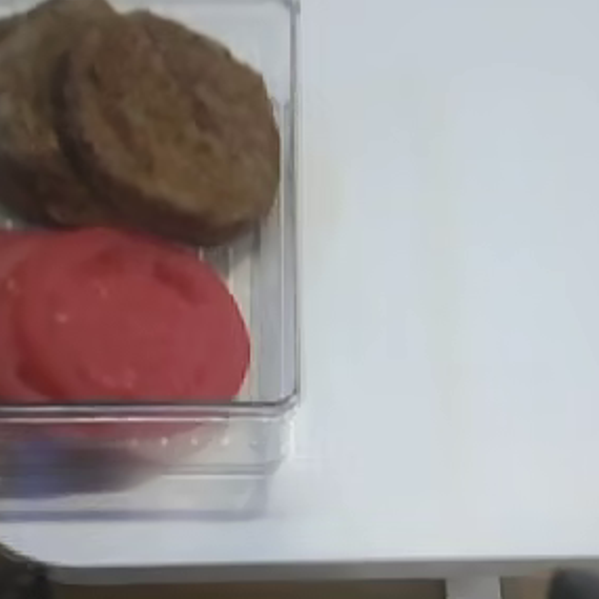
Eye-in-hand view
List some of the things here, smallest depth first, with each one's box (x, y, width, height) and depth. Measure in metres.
1. red tomato slice: [15, 229, 235, 172], 0.355 m
2. brown meat patty: [55, 11, 225, 233], 0.380 m

